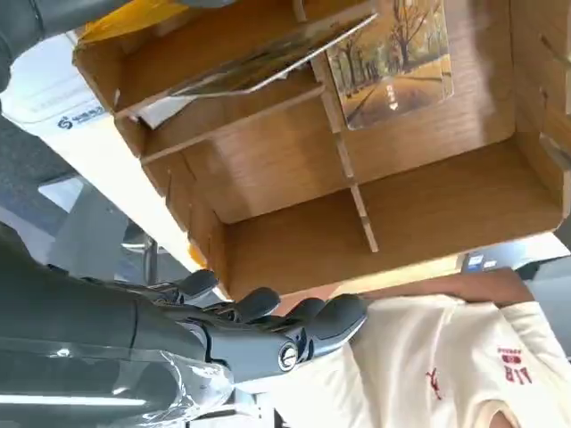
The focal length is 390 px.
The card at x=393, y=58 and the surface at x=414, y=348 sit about 61 cm from each other.
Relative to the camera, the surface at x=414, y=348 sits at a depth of 69 cm.
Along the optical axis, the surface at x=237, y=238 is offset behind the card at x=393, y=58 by 6 cm.
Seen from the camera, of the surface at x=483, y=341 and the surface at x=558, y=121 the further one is the surface at x=483, y=341.
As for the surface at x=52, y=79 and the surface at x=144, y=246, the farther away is the surface at x=144, y=246.
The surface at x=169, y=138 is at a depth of 19 cm.
